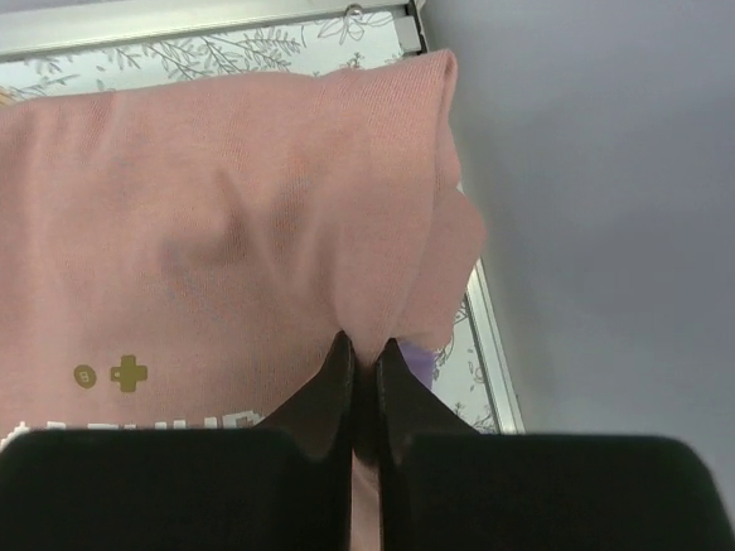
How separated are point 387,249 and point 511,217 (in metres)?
0.168

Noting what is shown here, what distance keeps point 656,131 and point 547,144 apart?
6.1cm

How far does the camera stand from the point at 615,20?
179 millimetres

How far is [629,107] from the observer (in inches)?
7.16

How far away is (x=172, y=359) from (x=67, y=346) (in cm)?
3.3

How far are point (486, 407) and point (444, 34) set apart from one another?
0.222 meters

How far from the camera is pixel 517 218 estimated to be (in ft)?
0.877

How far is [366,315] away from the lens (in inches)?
4.85

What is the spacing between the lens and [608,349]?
0.729 ft

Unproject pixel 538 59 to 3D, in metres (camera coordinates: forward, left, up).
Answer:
(0.223, -0.078, 0.098)

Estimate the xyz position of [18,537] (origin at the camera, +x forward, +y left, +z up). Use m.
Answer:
(0.030, 0.021, -0.016)

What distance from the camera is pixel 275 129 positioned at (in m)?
0.140

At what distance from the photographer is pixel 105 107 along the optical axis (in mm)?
154

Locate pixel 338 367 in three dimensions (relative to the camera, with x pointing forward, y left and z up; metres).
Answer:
(0.110, 0.006, -0.020)

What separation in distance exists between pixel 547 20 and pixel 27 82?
0.800 ft

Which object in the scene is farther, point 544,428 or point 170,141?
point 544,428

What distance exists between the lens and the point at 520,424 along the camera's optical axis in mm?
298

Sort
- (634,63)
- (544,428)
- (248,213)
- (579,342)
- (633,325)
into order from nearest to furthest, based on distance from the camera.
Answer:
(248,213), (634,63), (633,325), (579,342), (544,428)

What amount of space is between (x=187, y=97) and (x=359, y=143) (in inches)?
2.45

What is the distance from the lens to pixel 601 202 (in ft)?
0.676

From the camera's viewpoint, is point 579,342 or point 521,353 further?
point 521,353

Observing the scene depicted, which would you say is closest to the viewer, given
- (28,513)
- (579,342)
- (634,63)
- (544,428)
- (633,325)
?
(28,513)

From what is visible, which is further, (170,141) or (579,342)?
(579,342)
